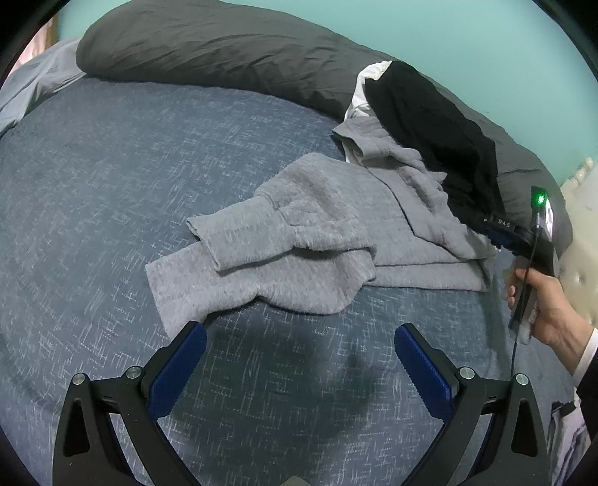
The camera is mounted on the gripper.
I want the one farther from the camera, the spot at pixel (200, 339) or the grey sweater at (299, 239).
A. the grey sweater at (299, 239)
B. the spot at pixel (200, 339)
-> A.
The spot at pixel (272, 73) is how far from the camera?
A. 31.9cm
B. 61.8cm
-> A.
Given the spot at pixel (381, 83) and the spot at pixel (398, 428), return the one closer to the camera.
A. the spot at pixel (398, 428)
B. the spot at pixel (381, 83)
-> A.
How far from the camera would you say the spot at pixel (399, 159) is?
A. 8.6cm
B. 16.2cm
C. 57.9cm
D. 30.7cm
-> D.
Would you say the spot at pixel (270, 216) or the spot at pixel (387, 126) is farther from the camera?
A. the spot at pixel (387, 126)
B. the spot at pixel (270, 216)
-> A.
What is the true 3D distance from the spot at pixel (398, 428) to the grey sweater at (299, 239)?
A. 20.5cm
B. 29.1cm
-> A.
